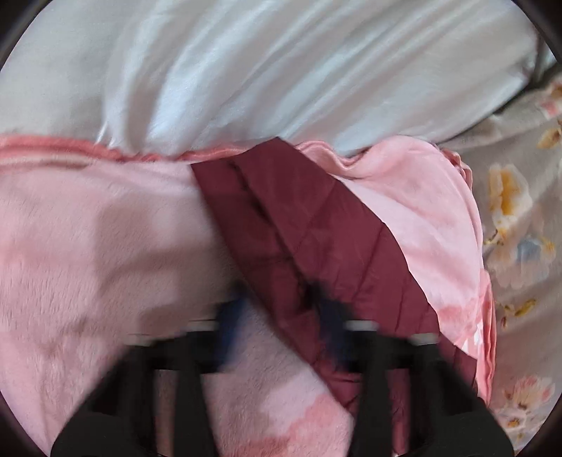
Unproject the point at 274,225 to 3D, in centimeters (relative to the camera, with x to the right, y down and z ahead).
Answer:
(-0.4, -0.1, 12.6)

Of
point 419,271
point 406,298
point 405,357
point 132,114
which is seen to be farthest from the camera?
point 419,271

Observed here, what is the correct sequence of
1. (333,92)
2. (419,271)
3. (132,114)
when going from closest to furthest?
(132,114), (333,92), (419,271)

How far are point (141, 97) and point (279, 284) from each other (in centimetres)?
13.6

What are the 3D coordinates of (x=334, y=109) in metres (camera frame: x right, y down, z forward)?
(0.048, -0.104, 0.167)

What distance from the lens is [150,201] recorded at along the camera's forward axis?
10.5 cm

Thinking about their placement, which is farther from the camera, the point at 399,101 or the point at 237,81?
the point at 399,101

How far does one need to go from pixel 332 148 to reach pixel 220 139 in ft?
0.420

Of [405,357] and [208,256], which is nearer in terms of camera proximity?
[405,357]

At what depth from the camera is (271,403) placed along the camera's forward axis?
9.5cm

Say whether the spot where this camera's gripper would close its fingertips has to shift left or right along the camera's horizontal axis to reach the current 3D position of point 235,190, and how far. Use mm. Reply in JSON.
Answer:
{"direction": "left", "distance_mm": 27}

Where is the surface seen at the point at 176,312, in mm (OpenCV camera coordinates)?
(-51, 41, 90)

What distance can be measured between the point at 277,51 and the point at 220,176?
0.086 metres

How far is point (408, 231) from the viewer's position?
0.208m

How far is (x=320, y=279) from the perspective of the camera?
12.7 cm

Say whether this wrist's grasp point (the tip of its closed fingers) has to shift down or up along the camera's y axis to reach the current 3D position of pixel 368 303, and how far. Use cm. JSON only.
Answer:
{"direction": "down", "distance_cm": 2.2}

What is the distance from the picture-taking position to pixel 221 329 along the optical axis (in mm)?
76

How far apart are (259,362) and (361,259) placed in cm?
10.0

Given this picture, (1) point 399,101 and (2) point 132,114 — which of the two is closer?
(2) point 132,114

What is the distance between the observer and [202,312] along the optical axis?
9.8 cm

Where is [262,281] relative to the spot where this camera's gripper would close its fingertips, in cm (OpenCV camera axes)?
(-1.0, -0.5, -1.5)

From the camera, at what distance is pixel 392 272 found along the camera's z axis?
0.559ft

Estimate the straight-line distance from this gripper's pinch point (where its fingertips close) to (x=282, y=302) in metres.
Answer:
0.017

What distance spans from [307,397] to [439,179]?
1.051 ft

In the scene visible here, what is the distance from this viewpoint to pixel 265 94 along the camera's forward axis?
12.8cm

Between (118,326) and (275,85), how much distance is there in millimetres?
166

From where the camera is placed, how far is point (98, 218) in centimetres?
8.4
